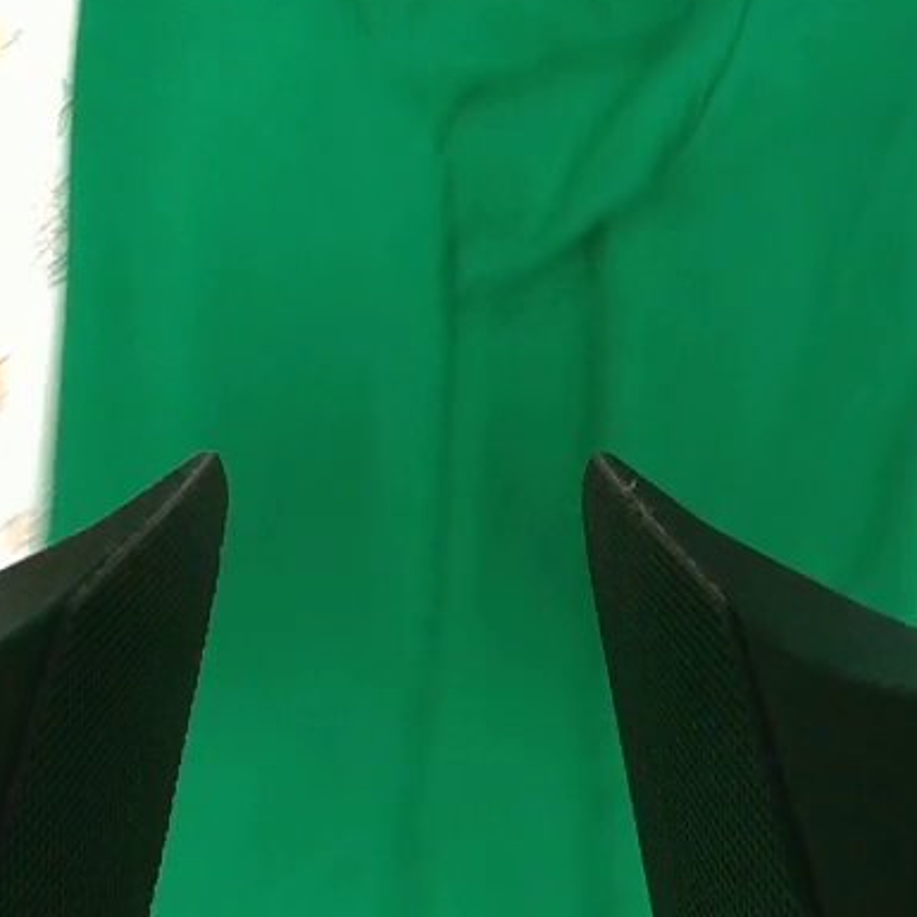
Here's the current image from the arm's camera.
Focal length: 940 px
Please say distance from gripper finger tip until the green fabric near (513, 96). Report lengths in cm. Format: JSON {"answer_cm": 15}
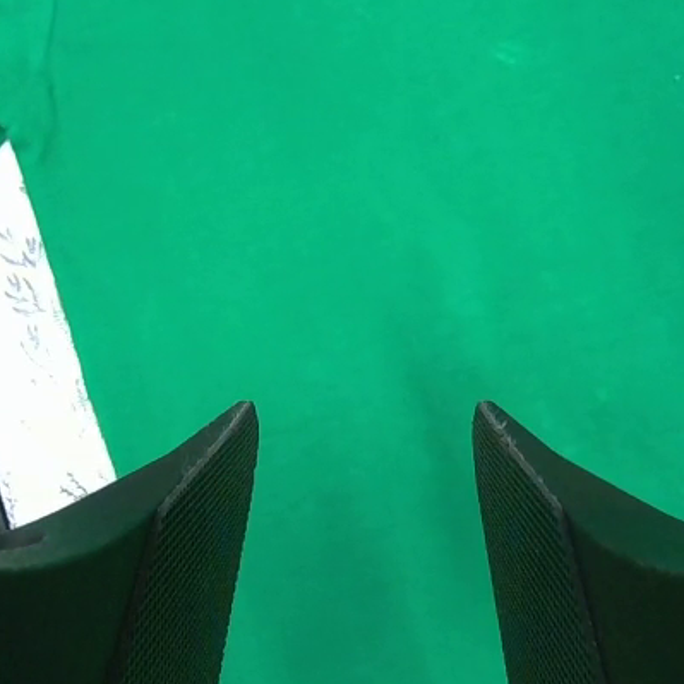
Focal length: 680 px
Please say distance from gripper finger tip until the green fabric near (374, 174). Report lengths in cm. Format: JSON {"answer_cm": 14}
